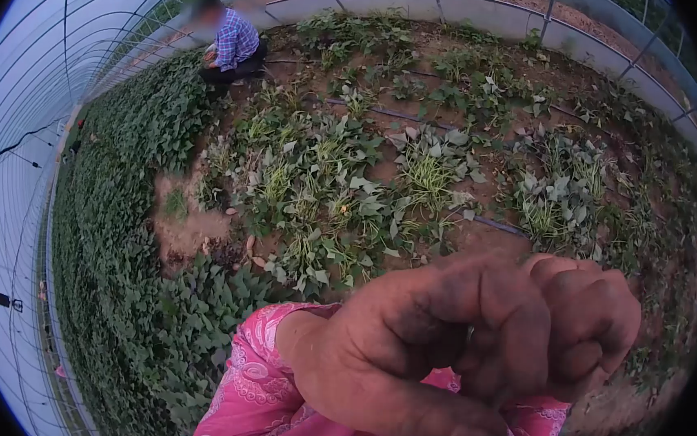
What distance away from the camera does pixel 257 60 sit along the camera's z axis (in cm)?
148.6

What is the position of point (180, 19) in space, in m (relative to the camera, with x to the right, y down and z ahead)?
(-1.974, -2.332, 1.731)

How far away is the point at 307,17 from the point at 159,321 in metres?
2.581

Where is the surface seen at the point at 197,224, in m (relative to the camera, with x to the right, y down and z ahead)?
(-1.146, 0.060, 1.669)

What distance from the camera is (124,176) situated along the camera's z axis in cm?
190.2

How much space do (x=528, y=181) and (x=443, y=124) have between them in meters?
0.548

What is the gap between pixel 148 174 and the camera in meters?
1.877

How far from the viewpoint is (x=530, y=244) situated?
3.033 ft

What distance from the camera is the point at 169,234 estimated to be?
1.657 m

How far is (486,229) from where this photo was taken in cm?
107.3

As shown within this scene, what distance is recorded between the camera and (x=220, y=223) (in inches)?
62.59

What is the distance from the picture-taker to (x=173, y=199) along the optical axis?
5.714 feet

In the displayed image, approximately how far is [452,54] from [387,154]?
29.84 inches

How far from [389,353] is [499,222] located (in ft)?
3.875

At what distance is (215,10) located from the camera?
4.894ft

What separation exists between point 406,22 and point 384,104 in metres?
0.744

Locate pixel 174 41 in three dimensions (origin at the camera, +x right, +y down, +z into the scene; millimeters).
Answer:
(-2348, -2362, 2126)

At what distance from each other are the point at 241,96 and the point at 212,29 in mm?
1025

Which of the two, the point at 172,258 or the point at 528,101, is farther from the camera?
the point at 172,258
